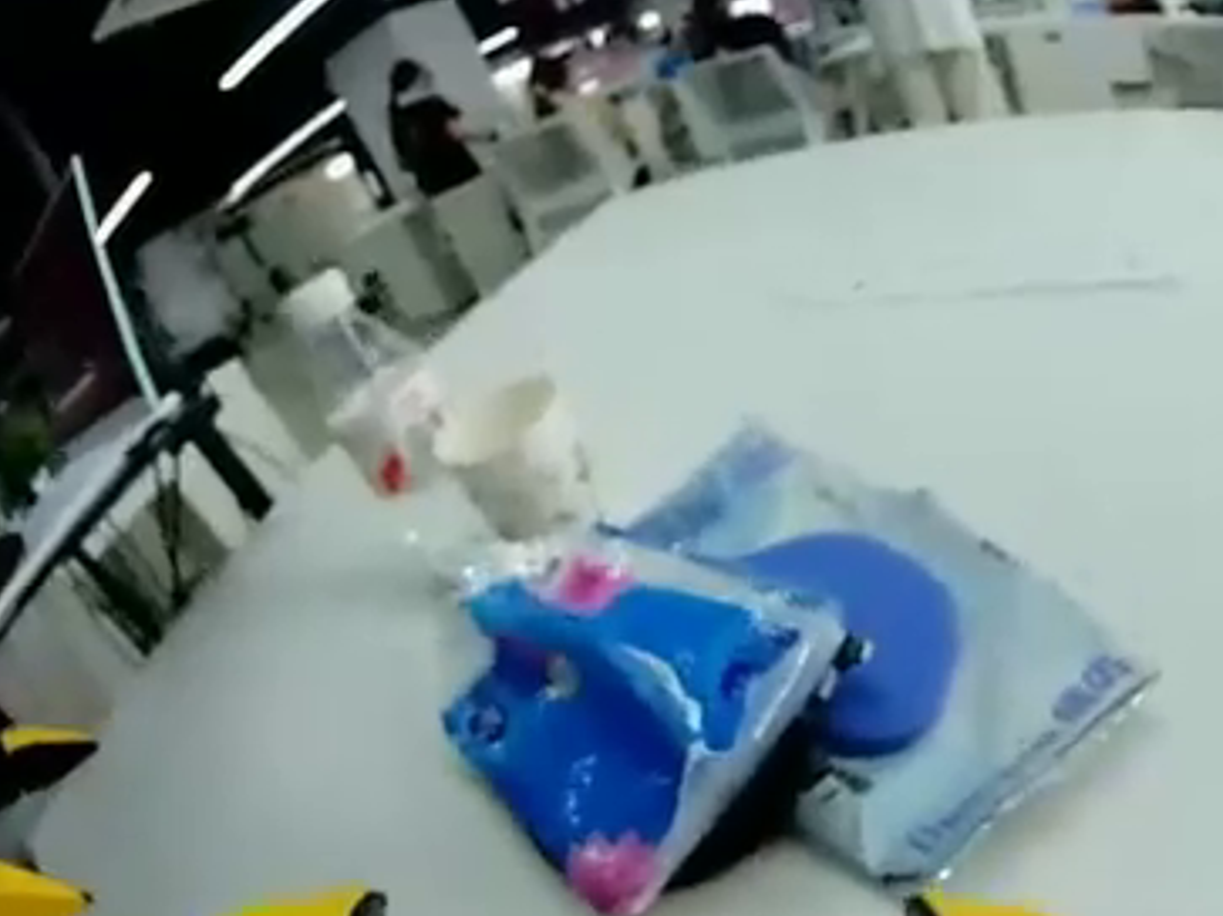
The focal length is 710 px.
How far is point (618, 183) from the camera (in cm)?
252.9
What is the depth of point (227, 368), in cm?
174.2
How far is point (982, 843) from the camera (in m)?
0.176
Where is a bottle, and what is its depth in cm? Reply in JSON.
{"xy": [379, 395], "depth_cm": 31.5}
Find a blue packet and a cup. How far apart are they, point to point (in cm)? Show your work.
Blue packet: at (1039, 681), depth ~ 19.5 cm
Cup: at (513, 452), depth ~ 29.8 cm
Difference in the image plane ~ 19.6 cm
Depth difference = 29.8 - 19.5 = 10.3 cm
Total distance = sqrt(difference in the image plane**2 + depth difference**2) = sqrt(19.6**2 + 10.3**2) = 22.1 cm
